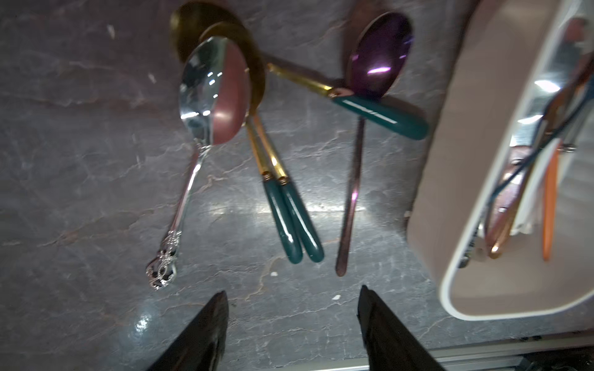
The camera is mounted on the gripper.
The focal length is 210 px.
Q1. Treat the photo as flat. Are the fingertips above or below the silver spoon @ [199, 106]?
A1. below

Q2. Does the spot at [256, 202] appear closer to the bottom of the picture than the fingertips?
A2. no

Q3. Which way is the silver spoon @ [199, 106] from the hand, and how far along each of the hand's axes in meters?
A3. 0.055 left / 0.071 up / 0.063 forward

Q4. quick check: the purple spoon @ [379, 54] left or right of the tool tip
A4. right

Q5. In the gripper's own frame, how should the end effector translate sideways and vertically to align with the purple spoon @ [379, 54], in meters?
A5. 0.052 right / 0.097 up

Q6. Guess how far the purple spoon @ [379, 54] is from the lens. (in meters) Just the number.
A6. 0.127

